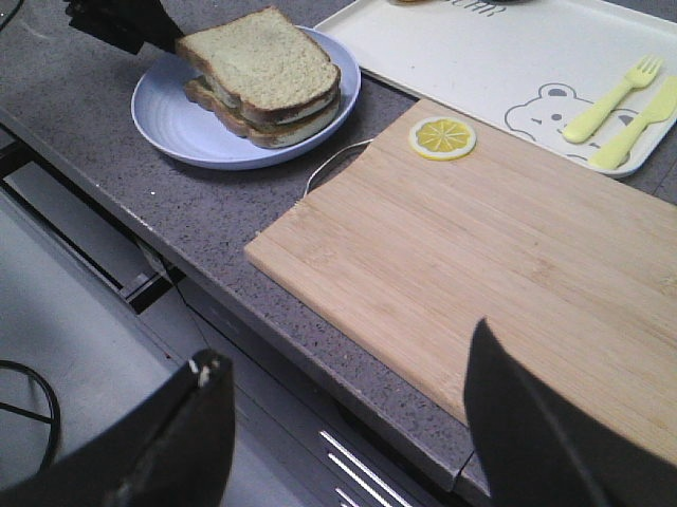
Exercise: find the lateral displacement from the fingertips to the sandwich.
Answer:
My estimate is 2.6 in to the left.
Give me the range from the camera to the wooden cutting board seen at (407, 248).
Answer:
I'd estimate 15.4 in.
Would the gripper still be short of the sandwich after advancing 37 in in the direction it points?
Answer:
no
The wooden cutting board sideways from the fingers: how far?
Answer:
1.9 in to the right, more or less.
